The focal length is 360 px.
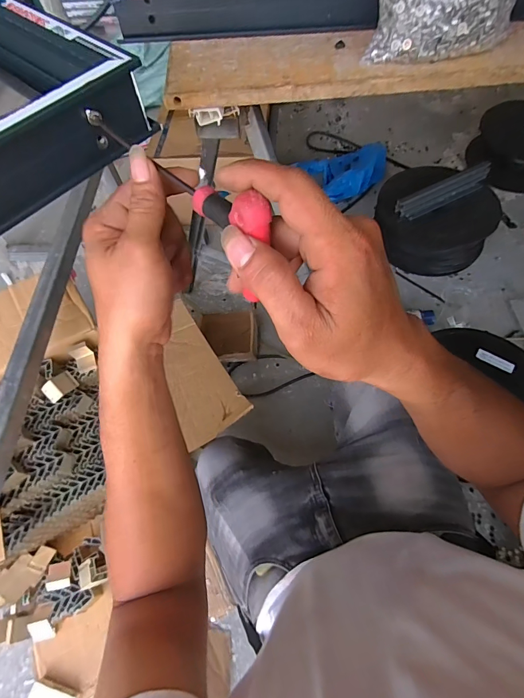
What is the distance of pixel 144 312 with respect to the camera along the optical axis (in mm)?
236

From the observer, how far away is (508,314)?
0.977 m

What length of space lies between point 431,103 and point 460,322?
93.4cm

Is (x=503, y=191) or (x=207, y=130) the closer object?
(x=207, y=130)

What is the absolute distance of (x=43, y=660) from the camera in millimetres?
723

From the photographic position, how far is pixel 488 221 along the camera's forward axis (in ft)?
3.302

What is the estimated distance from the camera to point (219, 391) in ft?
2.492

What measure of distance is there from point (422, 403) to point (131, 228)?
0.221 meters

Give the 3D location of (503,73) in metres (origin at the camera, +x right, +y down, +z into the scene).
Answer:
(0.276, -0.316, 0.415)

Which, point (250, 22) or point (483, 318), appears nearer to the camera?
point (250, 22)

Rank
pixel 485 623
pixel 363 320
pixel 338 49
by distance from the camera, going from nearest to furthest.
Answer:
pixel 363 320 < pixel 485 623 < pixel 338 49

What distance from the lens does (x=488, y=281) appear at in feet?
3.426

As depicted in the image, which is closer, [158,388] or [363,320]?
[363,320]

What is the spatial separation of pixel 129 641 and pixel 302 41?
65.2 cm

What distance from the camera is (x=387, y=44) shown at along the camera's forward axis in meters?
0.417

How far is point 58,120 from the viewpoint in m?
0.261

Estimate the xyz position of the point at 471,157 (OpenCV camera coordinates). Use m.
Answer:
(0.702, -0.642, 1.215)

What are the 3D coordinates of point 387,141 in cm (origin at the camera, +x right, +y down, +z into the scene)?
(46.3, -76.8, 134.2)

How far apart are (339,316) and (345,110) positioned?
1560 mm

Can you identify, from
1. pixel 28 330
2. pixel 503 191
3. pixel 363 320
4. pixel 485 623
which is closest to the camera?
pixel 363 320

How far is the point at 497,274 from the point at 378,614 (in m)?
1.041

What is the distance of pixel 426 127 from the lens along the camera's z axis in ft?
4.236

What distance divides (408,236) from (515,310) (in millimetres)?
350
